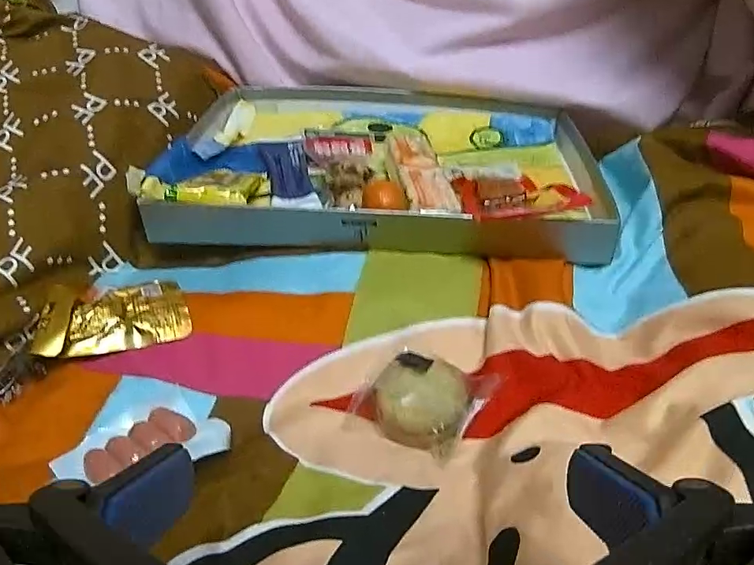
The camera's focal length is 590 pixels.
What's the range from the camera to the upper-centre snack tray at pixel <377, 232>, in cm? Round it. 39 cm
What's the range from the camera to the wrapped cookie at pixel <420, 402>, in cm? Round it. 31 cm
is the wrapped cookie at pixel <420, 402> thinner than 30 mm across no
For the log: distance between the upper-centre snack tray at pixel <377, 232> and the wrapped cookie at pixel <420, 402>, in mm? 134 mm
